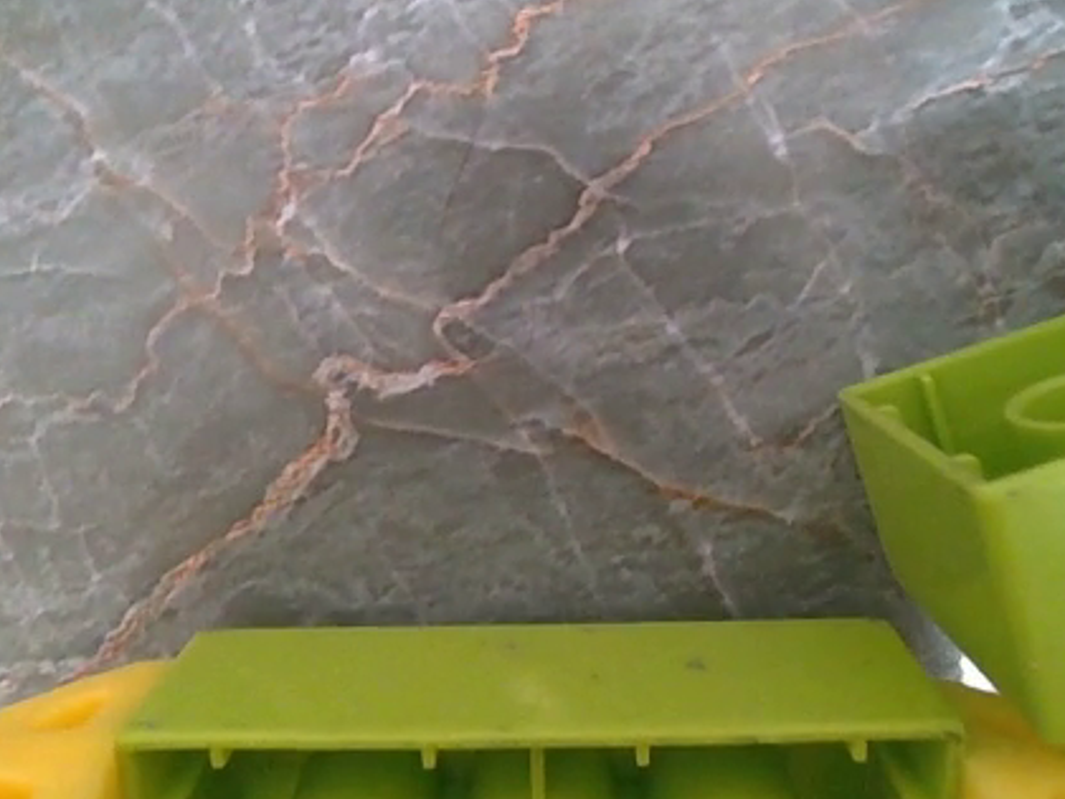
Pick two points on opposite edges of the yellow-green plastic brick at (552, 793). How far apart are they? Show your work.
Actual size ≈ 6.3 cm
Endpoints: (128, 793), (954, 793)
Apparent size = 954 - 128 = 826 px
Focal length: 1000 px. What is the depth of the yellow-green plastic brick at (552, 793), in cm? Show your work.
Distance = focal length × actual size / apparent size = 1000 × 6.3 / 826 = 7.6 cm
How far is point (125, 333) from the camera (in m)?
0.093
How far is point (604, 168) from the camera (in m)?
0.090
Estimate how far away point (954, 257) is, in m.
0.091
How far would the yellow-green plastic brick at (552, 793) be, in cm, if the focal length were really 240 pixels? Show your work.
Distance = focal length × actual size / apparent size = 240 × 6.3 / 826 = 1.8 cm
